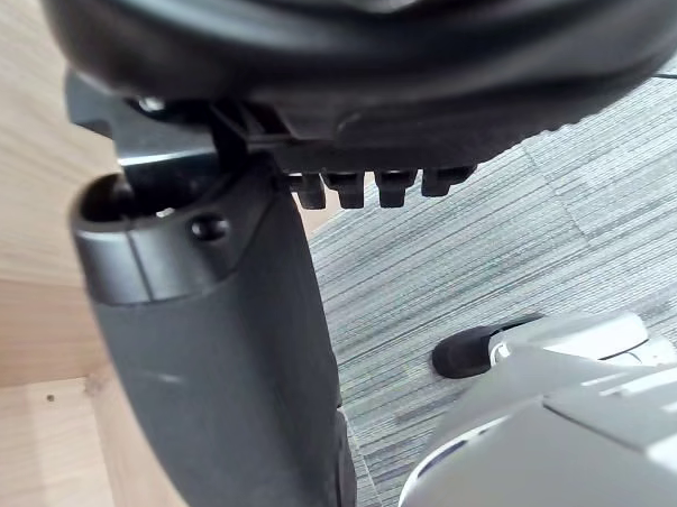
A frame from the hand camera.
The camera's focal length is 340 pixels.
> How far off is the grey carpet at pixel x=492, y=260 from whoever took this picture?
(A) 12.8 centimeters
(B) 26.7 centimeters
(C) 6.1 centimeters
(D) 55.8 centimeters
D
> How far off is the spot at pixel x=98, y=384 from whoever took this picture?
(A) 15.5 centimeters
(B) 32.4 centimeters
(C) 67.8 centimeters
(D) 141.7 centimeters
C
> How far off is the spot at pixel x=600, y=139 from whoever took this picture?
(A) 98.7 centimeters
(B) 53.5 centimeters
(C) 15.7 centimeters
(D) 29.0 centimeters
B
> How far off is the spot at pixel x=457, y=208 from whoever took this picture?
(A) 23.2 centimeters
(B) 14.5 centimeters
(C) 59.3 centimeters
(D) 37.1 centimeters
C
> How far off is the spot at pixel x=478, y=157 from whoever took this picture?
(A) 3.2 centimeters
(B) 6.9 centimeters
B
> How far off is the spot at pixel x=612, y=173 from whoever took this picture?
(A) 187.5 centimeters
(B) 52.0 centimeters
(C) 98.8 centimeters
B
